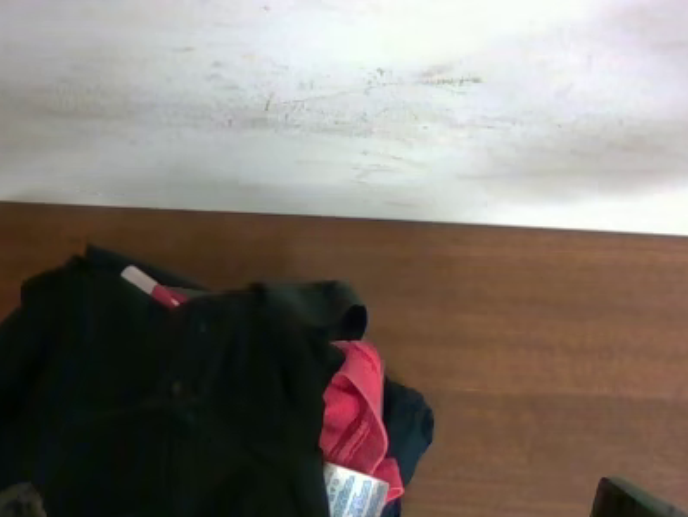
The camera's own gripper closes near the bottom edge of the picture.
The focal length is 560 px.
With the gripper as reference, the black garment located at (127, 403) sits to the left.
